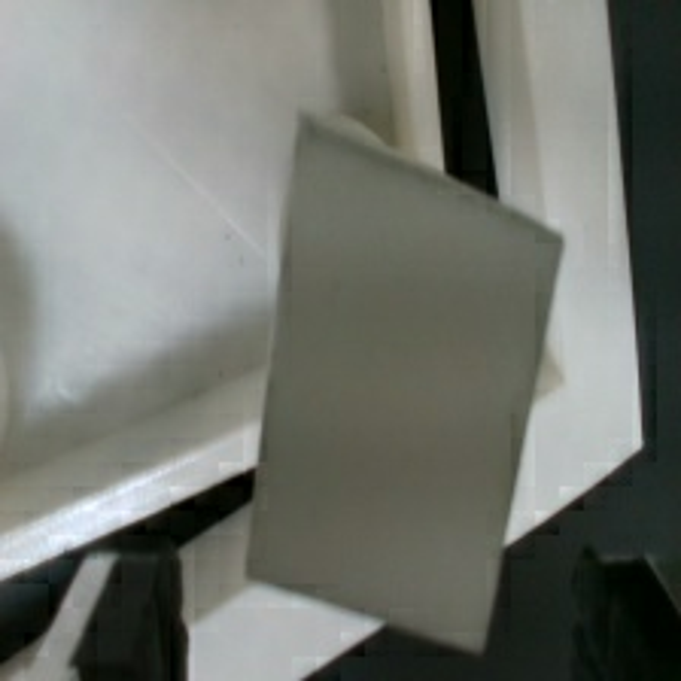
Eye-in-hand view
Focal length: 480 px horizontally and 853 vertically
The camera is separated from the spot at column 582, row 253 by twelve centimetres.
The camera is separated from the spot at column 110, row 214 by thirteen centimetres.
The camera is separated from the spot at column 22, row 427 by fourteen centimetres.
